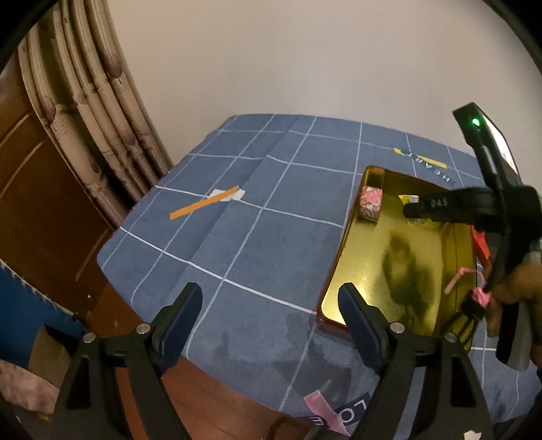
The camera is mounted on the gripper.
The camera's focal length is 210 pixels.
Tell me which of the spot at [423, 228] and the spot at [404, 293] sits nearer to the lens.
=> Closer: the spot at [404, 293]
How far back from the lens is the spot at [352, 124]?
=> Looks like 46 cm.
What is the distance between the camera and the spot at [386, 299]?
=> The camera is 20 cm from the spot at [386, 299].
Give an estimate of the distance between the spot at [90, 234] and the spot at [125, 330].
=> They're about 48 cm apart.
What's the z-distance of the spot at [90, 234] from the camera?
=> Roughly 71 cm from the viewpoint.
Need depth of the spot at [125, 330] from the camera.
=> The spot at [125, 330] sits about 72 cm away.
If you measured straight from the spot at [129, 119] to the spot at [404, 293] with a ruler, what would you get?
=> 109 cm or so.
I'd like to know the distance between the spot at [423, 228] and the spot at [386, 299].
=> approx 13 cm
